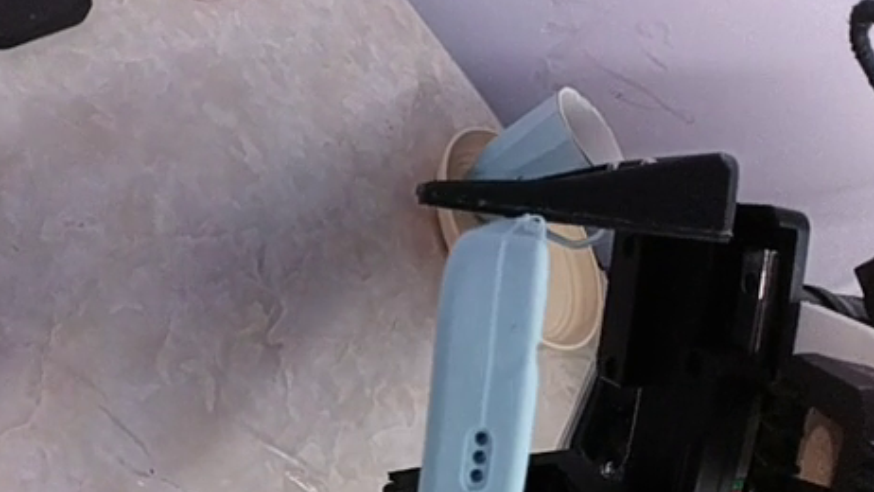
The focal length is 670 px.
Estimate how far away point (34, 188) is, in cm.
28.2
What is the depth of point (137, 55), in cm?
35.7
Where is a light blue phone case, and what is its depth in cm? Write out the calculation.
Position in the image: (494, 277)
Edges: (422, 468), (525, 480)
Size in pixels = √((525 - 422)² + (480 - 468)²) = 104 px
Actual size ≈ 1.2 cm
Depth = focal length · actual size / size in pixels = 670 · 1.2 / 104 = 7.7 cm
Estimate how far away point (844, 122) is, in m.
0.57
